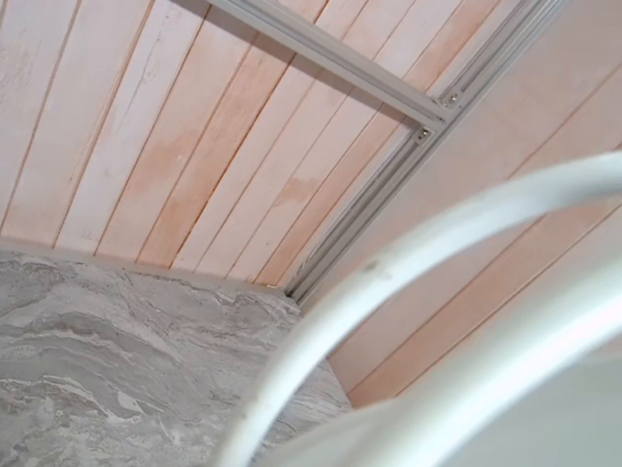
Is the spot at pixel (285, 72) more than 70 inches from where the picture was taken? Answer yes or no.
no
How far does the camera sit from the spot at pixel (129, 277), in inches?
Around 29.3 inches.
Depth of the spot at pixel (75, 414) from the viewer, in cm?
That's 52.4 centimetres.
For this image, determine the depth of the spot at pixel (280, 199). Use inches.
Maybe 35.4 inches.
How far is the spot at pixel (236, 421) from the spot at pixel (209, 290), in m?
Just about 0.787 metres.
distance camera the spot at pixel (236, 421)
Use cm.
8.2 centimetres, roughly.
